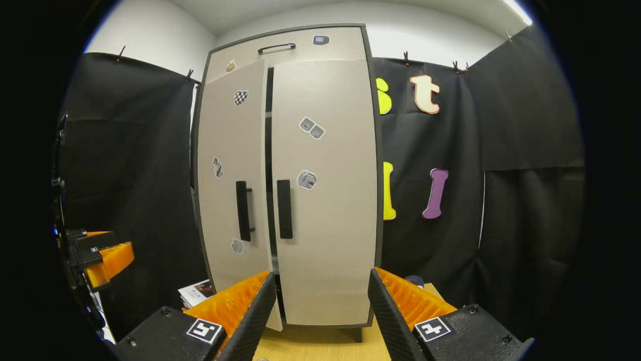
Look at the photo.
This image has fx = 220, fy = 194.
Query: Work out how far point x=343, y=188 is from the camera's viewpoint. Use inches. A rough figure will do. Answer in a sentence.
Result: Point x=343, y=188 has a depth from the camera of 18 in.
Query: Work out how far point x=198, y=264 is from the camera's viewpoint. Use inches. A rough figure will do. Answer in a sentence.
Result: Point x=198, y=264 has a depth from the camera of 39 in.
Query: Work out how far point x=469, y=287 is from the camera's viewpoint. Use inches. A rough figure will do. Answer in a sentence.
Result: Point x=469, y=287 has a depth from the camera of 35 in.
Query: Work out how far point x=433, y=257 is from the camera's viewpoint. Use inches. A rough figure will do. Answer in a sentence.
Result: Point x=433, y=257 has a depth from the camera of 37 in.
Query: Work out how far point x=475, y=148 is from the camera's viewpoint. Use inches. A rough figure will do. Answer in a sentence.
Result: Point x=475, y=148 has a depth from the camera of 35 in.
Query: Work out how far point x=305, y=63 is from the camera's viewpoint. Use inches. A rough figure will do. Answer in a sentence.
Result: Point x=305, y=63 has a depth from the camera of 17 in.
